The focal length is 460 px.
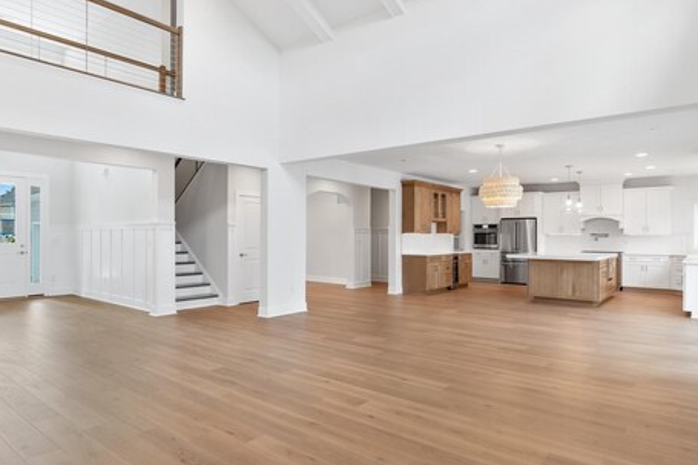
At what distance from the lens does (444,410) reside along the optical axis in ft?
11.3

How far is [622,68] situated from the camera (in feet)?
14.3

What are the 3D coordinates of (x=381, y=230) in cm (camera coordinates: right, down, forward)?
(83, -5, 1254)

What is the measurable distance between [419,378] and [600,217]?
31.7ft

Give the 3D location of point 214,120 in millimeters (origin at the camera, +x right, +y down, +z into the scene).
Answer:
(-1884, -1555, 6229)

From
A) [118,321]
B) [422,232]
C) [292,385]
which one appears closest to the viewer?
[292,385]

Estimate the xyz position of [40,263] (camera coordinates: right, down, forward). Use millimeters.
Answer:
(-6209, 617, 8796)

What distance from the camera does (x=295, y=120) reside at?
697 cm

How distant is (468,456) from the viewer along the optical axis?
2745 millimetres

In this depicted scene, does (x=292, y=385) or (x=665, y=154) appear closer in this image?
(x=292, y=385)

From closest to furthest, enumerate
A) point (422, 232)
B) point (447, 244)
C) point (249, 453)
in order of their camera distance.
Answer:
point (249, 453) → point (422, 232) → point (447, 244)

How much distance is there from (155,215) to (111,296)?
2.23 metres

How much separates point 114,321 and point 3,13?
18.9 ft

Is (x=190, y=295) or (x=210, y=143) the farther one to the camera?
(x=190, y=295)

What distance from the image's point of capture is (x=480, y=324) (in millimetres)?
6810

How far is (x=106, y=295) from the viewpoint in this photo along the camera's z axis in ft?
27.2

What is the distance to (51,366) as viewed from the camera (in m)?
4.27

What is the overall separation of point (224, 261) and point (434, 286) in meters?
4.78

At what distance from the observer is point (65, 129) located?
4606 millimetres

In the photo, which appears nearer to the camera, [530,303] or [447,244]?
[530,303]

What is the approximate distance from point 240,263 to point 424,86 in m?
4.61

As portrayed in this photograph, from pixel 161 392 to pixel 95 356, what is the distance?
150 centimetres

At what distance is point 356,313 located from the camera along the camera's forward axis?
7553 mm
